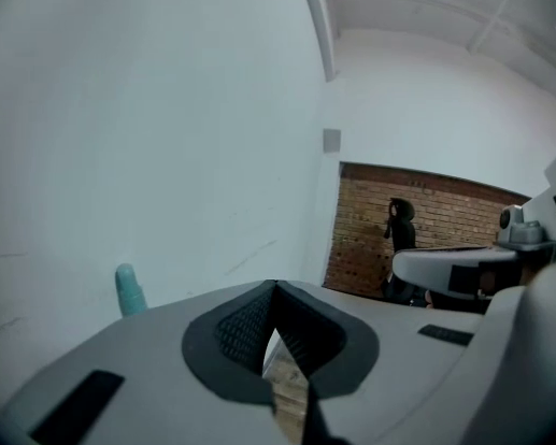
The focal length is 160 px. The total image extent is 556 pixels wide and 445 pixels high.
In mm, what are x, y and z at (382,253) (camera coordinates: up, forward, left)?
(-333, 1516, -1064)

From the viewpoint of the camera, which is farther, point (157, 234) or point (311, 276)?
point (311, 276)

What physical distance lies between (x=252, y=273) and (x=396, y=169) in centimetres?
162.5

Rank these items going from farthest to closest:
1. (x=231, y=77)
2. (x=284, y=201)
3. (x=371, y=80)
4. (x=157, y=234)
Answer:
(x=371, y=80)
(x=284, y=201)
(x=231, y=77)
(x=157, y=234)

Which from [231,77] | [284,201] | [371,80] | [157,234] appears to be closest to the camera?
[157,234]

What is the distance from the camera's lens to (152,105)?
0.377ft

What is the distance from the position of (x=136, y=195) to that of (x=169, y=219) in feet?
0.173

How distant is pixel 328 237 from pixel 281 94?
133.1 centimetres

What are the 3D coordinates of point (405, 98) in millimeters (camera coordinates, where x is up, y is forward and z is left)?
(1156, 1062, -1264)

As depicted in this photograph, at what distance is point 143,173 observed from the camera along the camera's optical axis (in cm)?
13.2

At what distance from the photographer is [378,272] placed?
60.95 inches

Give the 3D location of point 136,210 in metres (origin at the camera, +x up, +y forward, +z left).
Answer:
(0.009, 0.134, 0.145)

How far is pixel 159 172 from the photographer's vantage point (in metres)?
0.149

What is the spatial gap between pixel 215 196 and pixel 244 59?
265mm

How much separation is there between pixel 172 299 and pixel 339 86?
5.943 ft

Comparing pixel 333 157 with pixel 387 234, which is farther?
pixel 333 157

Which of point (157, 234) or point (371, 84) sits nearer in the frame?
point (157, 234)

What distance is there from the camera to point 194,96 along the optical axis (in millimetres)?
156

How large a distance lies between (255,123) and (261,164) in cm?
9.9

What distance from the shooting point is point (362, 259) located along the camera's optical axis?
62.63 inches

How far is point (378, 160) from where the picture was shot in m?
1.269

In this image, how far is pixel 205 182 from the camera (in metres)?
0.220

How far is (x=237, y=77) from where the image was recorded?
8.33 inches
